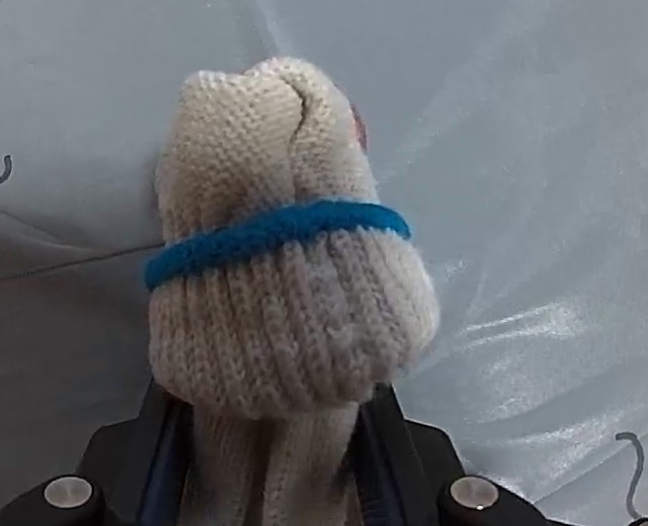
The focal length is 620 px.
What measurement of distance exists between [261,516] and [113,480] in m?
0.03

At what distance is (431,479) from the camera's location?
8.7 centimetres

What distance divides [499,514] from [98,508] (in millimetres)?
53

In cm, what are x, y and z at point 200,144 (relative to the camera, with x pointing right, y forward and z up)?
(-2.1, 10.2, 2.0)

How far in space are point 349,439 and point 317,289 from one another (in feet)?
0.09

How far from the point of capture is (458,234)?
0.441 ft

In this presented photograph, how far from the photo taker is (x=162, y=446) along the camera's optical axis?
89 mm

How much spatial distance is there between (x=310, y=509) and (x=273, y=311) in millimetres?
34

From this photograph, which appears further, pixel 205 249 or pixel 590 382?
pixel 590 382

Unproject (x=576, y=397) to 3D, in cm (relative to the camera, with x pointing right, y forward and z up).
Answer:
(5.5, 12.5, -3.0)

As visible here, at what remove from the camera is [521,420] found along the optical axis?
123 mm

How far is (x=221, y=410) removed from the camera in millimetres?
92

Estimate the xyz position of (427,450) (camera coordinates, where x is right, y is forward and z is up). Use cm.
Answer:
(1.6, 9.3, -2.9)

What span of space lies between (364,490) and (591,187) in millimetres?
90

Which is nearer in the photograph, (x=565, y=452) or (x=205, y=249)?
(x=205, y=249)

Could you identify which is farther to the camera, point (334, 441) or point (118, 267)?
point (118, 267)

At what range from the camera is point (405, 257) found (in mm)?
99

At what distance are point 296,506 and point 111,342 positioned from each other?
56mm

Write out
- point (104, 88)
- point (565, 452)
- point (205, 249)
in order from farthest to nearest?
1. point (104, 88)
2. point (565, 452)
3. point (205, 249)

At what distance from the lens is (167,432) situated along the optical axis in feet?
0.30

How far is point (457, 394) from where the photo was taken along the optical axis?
0.12 metres

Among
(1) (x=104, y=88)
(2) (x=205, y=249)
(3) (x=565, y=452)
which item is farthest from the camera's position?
(1) (x=104, y=88)

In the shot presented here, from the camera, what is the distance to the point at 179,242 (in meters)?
0.10
